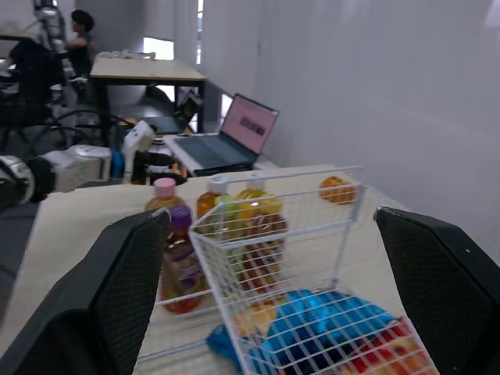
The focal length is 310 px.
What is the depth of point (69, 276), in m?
0.061
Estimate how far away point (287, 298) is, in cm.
32.5
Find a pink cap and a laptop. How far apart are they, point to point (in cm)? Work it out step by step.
Pink cap: at (164, 185), depth ≈ 41.5 cm
Laptop: at (248, 123), depth ≈ 129.3 cm
Offset in the image plane ≈ 29.5 cm
Depth offset = 129.3 − 41.5 = 87.8 cm
Distance = √(offset in the image plane² + depth offset²) = √(29.5² + 87.8²) = 92.6 cm
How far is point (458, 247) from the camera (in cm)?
6.9
